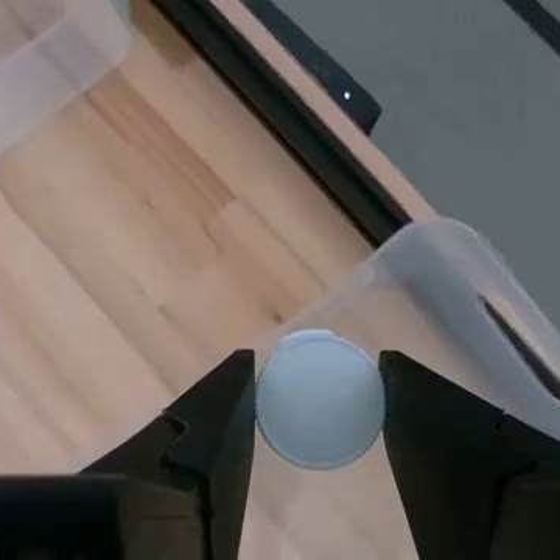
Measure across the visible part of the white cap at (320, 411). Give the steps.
True size: about 2.7 cm
Edge pixels: (320, 330), (320, 469)
Size in the image = 469 - 330 = 139 px
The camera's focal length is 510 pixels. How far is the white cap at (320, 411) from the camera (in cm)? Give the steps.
Distance from the camera = focal length * true size / size in the image = 510 * 2.7 / 139 = 9.9 cm
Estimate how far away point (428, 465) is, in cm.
8.0
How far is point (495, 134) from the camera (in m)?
1.187
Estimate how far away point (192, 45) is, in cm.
28.6
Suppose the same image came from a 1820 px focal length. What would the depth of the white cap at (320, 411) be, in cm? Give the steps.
Distance from the camera = focal length * true size / size in the image = 1820 * 2.7 / 139 = 35.4 cm
